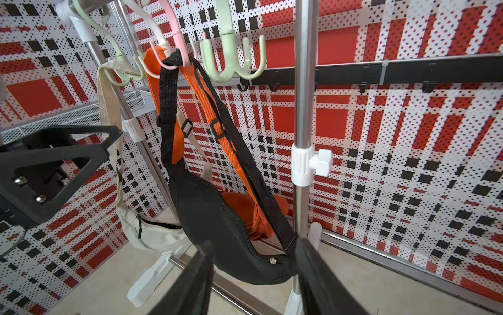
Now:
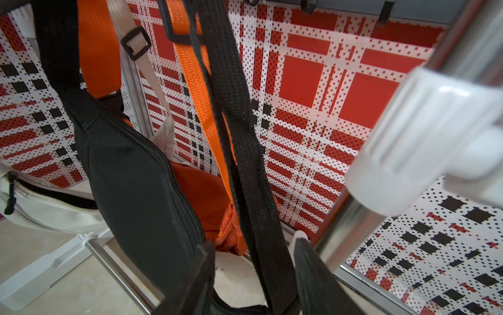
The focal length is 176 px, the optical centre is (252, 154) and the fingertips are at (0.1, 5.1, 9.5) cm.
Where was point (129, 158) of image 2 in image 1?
[198, 193]
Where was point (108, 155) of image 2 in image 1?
[189, 193]
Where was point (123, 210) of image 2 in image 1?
[197, 224]
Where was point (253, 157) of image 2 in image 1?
[258, 177]
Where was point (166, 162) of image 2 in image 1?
[217, 192]
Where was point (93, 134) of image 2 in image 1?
[180, 184]
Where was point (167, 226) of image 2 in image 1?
[224, 227]
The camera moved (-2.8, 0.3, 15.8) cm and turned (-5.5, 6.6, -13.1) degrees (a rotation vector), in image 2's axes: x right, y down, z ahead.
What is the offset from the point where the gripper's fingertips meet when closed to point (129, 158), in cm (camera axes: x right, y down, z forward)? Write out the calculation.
In image 1: (198, 193)
Lens distortion: small
With the camera's turn undone = (198, 193) rotated by (5.5, -6.6, 13.1) degrees = (170, 161)
Disparity in x = 170 - 129 = 41 px
Pixels from centre = 170 - 252 = -82 px
Depth = (focal length × move right - pixels from centre × move ahead) / disparity = (176 × (-2.8) - (-82) × 15.8) / 41 = (-492.8 - (-1295.6)) / 41 = 802.8 / 41 = 19.6 cm
Right of the camera = (x - centre x) × depth / focal length = (129 - 252) × 19.6 / 176 = -13.7 cm
Down from the camera = (y - centre y) × depth / focal length = (158 - 154) × 19.6 / 176 = 0.4 cm
Offset = (right, down, depth) - fingertips = (-13.7, 0.4, 19.6) - (0.1, 5.1, 9.5) = (-13.8, -4.7, 10.1) cm
Would closing now pinch that exact spot? no
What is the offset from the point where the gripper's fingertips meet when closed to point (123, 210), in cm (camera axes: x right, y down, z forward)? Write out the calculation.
In image 1: (197, 224)
Lens distortion: small
With the camera's turn undone = (197, 224) rotated by (5.5, -6.6, 13.1) degrees = (163, 191)
Disparity in x = 163 - 123 = 40 px
Pixels from centre = 163 - 252 = -89 px
Depth = (focal length × move right - pixels from centre × move ahead) / disparity = (176 × (-2.8) - (-89) × 15.8) / 40 = (-492.8 - (-1406.2)) / 40 = 913.4 / 40 = 22.8 cm
Right of the camera ≈ -16.8 cm
Down from the camera ≈ 6.7 cm
Offset = (right, down, depth) - fingertips = (-16.8, 6.7, 22.8) - (0.1, 5.1, 9.5) = (-16.9, 1.6, 13.3) cm
Would closing now pinch that exact spot? no
